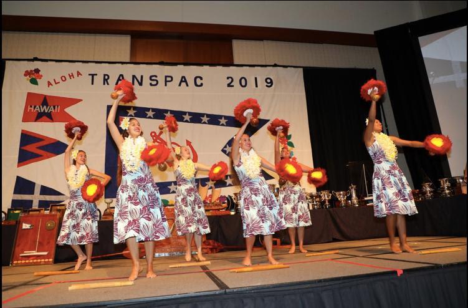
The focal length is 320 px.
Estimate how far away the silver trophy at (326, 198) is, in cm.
671.9
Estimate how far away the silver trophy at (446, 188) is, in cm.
562.5
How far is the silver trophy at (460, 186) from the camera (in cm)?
539.5
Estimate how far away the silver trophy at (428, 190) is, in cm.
605.5
